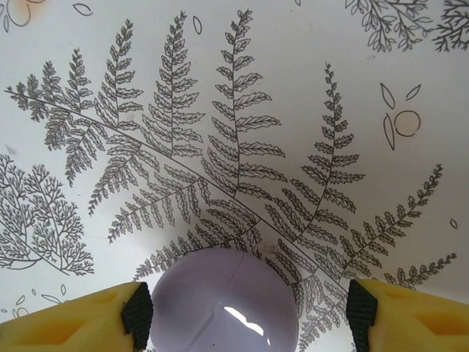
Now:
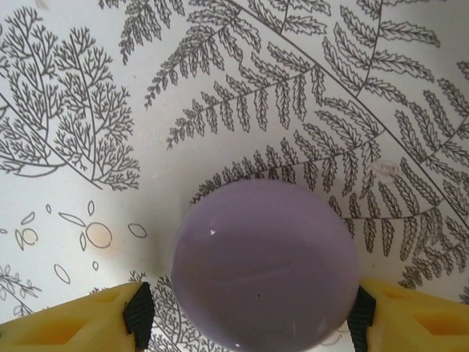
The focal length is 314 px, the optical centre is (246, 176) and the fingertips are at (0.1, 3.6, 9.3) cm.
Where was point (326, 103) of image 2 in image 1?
[213, 203]
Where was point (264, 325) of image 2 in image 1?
out of view
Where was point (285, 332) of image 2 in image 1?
out of view
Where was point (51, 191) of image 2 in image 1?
[34, 278]
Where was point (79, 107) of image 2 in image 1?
[45, 218]
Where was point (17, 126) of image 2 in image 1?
[5, 234]
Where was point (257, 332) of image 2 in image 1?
out of view
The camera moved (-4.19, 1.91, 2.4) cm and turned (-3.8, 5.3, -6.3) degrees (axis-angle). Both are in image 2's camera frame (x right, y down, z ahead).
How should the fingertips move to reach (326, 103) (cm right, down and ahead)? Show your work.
Match in image 1: (213, 203)
Lens distortion: small
With the camera's turn undone = (213, 203) rotated by (3.8, -5.3, 6.3) degrees = (182, 177)
Shift in x = 182 − 326 = -144 px
Pixels from centre = 182 − 246 = -64 px
Depth = (focal length × move right − pixels from centre × move ahead) / shift = (314 × (-4.19) − (-64) × 2.4) / (-144) = (-1315.66 − (-153.6)) / (-144) = -1162.06 / (-144) = 8.1 cm
Right of the camera = (x − centre x) × depth / focal length = (326 − 246) × 8.1 / 314 = 2.1 cm
Down from the camera = (y − centre y) × depth / focal length = (103 − 176) × 8.1 / 314 = -1.9 cm
Offset = (right, down, depth) − fingertips = (2.1, -1.9, 8.1) − (0.1, 3.6, 9.3) = (2.0, -5.5, -1.2) cm
Between the fingers? no
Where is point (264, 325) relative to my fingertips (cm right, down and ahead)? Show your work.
Match in image 1: out of view, so can't triangulate
Estimated depth ≈ 7.6 cm
Right of the camera = (x − centre x) × depth / focal length = (264 − 246) × 7.6 / 314 = 0.4 cm
Down from the camera = (y − centre y) × depth / focal length = (325 − 176) × 7.6 / 314 = 3.6 cm
Offset = (right, down, depth) − fingertips = (0.4, 3.6, 7.6) − (0.1, 3.6, 9.3) = (0.3, 0.0, -1.7) cm
Between the fingers? yes
